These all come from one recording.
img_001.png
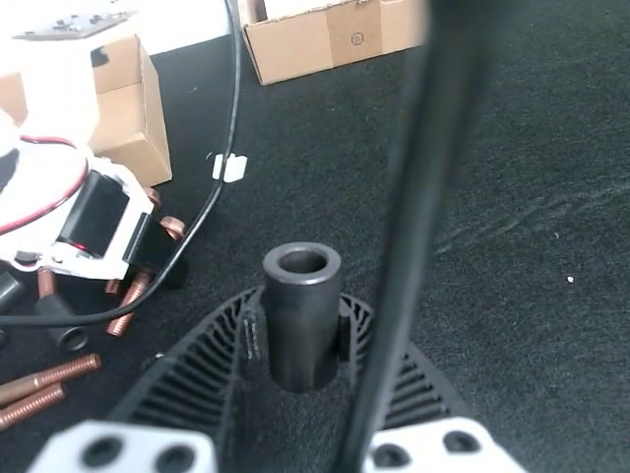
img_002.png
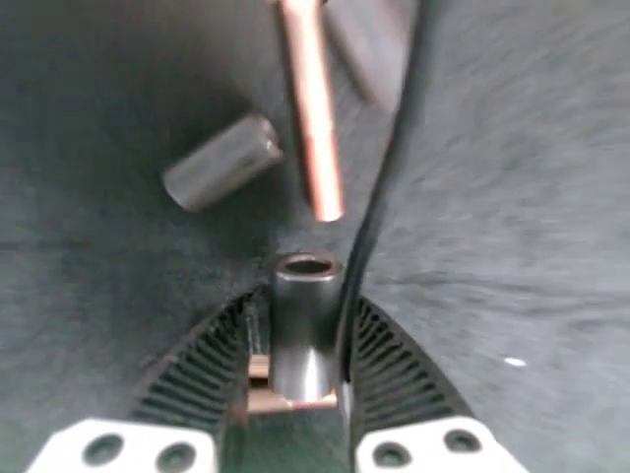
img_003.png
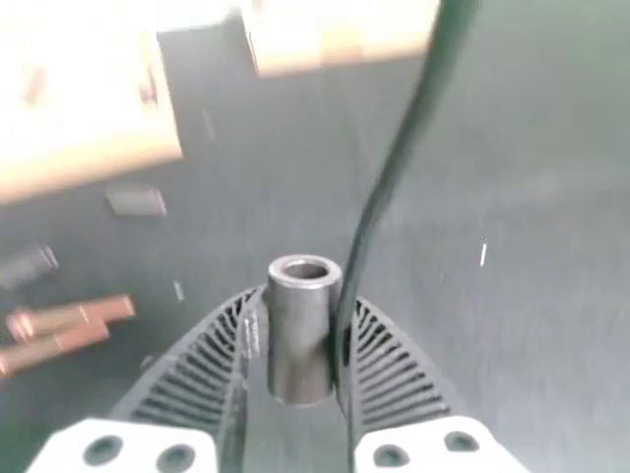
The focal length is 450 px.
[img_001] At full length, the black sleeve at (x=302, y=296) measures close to 4.1cm.
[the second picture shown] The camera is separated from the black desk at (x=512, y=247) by 16.2cm.
